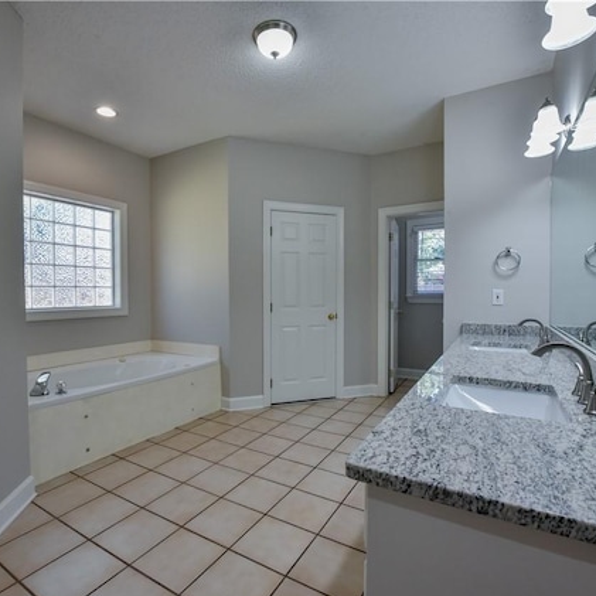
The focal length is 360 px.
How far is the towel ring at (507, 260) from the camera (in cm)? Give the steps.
Endpoints: (507, 246), (507, 275)
Physical span ≈ 19.4 cm
Span in the image = 275 − 246 = 29 px
Depth = focal length × physical span / span in the image = 360 × 19.4 / 29 = 240.8 cm
